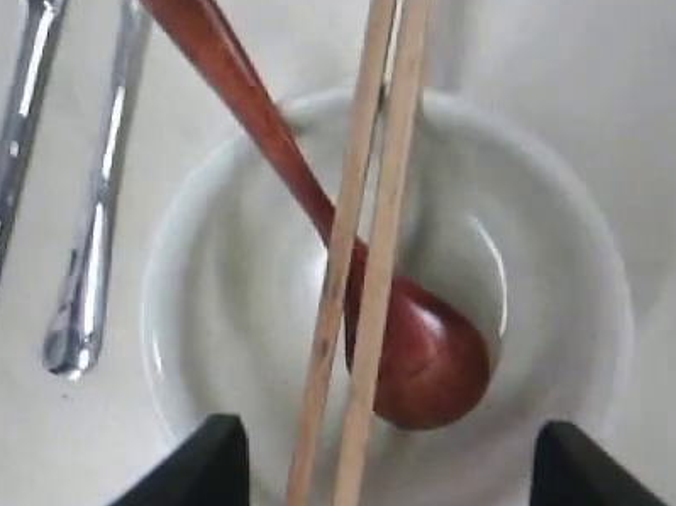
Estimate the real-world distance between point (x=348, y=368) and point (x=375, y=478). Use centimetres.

4.1 cm

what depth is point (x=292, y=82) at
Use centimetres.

26.3 cm

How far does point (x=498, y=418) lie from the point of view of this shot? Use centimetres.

25.9 cm

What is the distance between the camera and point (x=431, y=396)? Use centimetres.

24.8 cm

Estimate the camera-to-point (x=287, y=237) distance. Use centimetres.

27.0 cm

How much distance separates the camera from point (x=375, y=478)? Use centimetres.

26.5 cm

